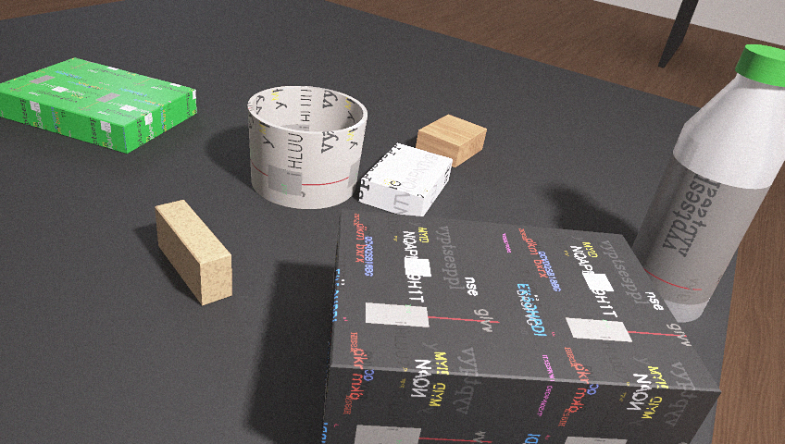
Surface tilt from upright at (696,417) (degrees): 0
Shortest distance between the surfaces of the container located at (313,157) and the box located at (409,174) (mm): 8
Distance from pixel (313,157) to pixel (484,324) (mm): 204
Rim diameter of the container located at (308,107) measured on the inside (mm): 81
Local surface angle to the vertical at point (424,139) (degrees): 0
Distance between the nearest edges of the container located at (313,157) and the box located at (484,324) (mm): 100
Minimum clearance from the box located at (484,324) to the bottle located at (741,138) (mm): 42
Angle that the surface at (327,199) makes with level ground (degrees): 87
